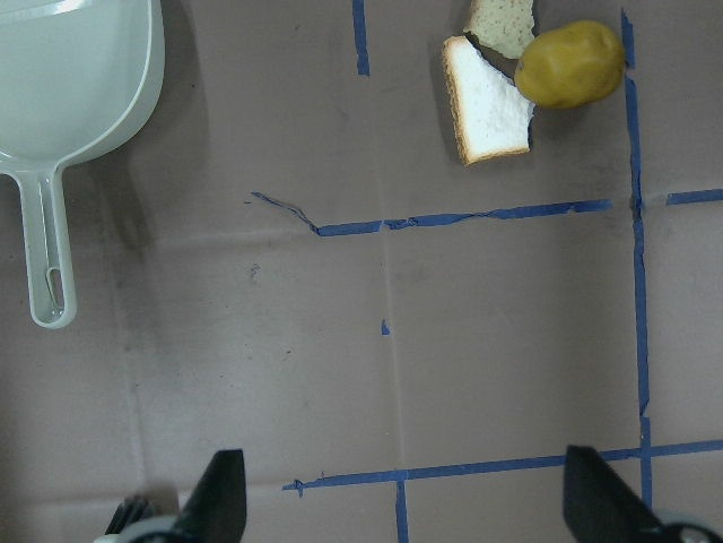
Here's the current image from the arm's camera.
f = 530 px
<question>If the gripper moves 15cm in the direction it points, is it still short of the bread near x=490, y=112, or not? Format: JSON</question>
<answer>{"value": true}</answer>
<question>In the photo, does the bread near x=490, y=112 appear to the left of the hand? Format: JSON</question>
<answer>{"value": false}</answer>
